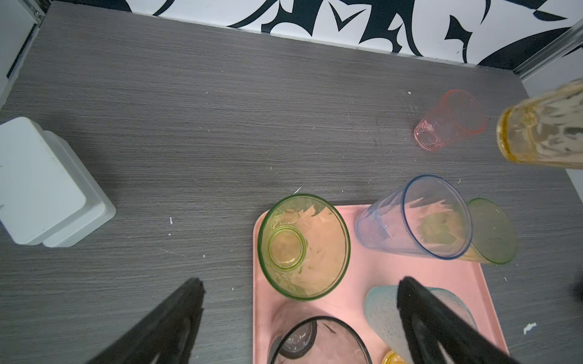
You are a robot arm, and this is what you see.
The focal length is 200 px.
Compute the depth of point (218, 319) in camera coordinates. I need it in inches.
10.4 in
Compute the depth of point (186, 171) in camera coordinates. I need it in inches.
12.4 in
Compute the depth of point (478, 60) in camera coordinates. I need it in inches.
23.1 in
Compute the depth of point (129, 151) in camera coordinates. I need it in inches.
12.2 in
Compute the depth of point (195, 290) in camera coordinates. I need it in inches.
3.5 in
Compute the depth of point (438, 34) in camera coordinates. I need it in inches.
20.1 in
